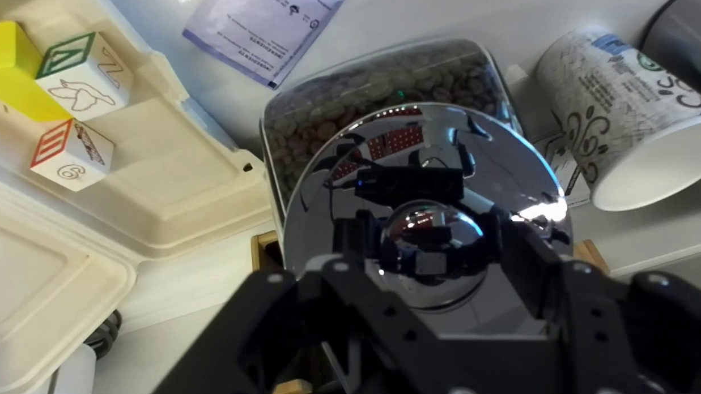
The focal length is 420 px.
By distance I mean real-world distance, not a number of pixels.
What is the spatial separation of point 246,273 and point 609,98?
1.292 feet

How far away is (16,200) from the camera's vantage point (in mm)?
284

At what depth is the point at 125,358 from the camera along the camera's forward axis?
51.7cm

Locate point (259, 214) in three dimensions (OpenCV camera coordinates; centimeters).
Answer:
(-7.9, 1.6, 36.6)

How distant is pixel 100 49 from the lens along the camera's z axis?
0.744ft

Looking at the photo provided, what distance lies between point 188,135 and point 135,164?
5.1cm

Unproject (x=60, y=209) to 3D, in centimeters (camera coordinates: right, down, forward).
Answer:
(-20.8, 0.9, 30.3)

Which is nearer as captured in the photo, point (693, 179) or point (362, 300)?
point (362, 300)

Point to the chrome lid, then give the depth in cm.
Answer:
(428,146), 17.8 cm

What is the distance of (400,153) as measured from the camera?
178 mm

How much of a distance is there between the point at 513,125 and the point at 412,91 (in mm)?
52

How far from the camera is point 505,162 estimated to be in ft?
0.576

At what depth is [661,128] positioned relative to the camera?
230 mm

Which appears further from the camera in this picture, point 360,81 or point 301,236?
point 360,81

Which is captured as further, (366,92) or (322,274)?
(366,92)

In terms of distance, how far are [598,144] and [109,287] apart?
16.11 inches

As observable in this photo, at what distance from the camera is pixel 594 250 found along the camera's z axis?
0.333m

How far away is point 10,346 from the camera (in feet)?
1.224
